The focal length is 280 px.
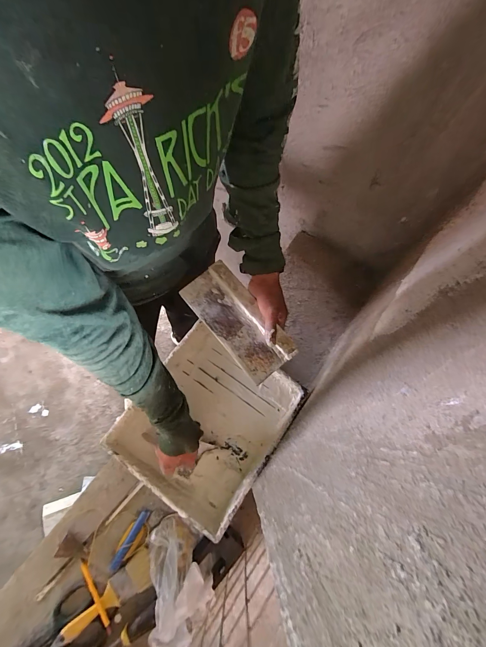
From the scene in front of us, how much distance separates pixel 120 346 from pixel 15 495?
1.282 m

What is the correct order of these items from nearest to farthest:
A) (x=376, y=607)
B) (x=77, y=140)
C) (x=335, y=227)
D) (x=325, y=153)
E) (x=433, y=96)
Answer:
(x=376, y=607), (x=77, y=140), (x=433, y=96), (x=325, y=153), (x=335, y=227)

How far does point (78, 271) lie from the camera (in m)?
0.313

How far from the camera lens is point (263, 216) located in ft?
1.596

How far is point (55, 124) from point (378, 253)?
0.690 m

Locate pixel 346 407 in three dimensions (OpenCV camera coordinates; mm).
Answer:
(121, 98, 328)

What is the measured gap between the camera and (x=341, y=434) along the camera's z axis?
0.286m

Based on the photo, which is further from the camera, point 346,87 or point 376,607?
point 346,87

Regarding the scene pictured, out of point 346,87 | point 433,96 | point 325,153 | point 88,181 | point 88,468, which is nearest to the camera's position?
point 88,181

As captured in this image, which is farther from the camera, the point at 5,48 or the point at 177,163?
the point at 177,163

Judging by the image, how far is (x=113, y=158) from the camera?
23.4 centimetres

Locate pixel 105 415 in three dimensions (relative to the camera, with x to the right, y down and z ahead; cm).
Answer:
(-60.8, 40.7, 123.8)

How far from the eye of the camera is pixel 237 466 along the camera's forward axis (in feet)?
1.947

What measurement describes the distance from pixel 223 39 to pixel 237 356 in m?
0.437

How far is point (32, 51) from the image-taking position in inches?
5.94

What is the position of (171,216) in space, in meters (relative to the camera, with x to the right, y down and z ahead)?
(-0.085, -0.128, 0.335)

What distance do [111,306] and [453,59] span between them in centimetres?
54.4

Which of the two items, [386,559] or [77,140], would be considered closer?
[386,559]

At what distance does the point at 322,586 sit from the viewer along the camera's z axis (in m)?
0.161

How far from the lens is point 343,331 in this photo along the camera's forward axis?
0.703 meters

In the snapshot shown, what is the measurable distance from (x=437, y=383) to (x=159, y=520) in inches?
23.53

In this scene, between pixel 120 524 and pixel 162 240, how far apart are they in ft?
1.859

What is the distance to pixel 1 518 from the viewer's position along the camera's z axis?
115.2cm
